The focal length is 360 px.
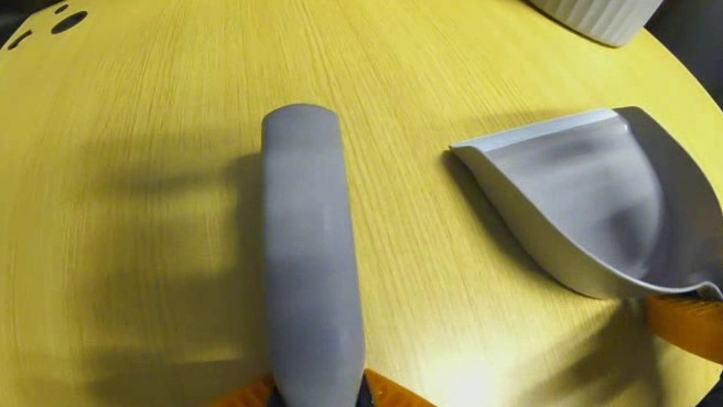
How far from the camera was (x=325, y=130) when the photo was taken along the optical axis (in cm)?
14.9

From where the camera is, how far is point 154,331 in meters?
0.15

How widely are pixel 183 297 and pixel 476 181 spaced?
184 mm

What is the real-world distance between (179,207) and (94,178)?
0.07 metres

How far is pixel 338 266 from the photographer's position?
0.393 ft

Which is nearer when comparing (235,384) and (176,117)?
(235,384)

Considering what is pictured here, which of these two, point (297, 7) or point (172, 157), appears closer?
point (172, 157)

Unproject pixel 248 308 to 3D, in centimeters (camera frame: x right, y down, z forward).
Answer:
(-5.5, 5.8, 15.9)

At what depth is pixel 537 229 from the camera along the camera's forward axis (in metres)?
0.18

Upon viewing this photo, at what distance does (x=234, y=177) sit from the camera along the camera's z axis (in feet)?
0.63

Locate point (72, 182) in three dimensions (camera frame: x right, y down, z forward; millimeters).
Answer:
(-193, -19, 178)

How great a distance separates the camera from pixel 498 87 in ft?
0.82

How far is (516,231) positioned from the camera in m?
0.19

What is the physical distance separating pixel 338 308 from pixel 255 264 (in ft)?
0.24

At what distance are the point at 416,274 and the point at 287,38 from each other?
224 millimetres

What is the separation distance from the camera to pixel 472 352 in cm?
16.3

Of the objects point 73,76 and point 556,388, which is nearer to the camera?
point 556,388

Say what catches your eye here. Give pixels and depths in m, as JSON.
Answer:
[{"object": "small broom", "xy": [306, 255], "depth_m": 0.119}, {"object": "wooden bench", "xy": [117, 178], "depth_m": 0.183}]
